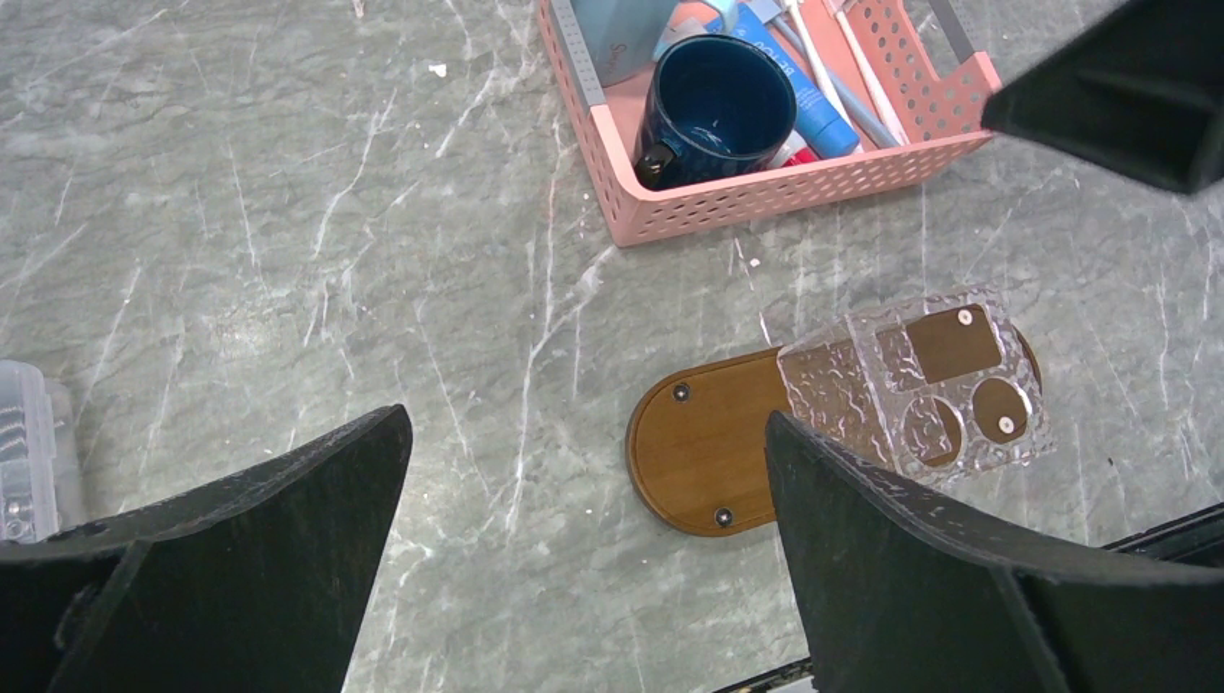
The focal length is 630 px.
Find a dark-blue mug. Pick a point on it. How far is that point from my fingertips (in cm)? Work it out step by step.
Where the fingertips would meet: at (584, 423), depth ≈ 14.9 cm
Dark-blue mug: at (720, 97), depth ≈ 42.0 cm
Forward = object depth - fingertip depth = 42.0 - 14.9 = 27.1 cm
Right of the fingertips ≈ 8.1 cm
Down from the fingertips ≈ -18.8 cm
Distance = sqrt(forward^2 + right^2 + down^2) = sqrt(27.1^2 + 8.1^2 + (-18.8)^2) = 34.0 cm
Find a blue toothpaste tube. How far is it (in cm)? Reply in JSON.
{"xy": [822, 129], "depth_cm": 45.8}
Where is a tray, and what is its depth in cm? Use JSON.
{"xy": [937, 101], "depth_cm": 46.7}
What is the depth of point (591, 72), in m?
0.359
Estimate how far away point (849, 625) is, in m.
0.097
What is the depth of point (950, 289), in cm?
47.5
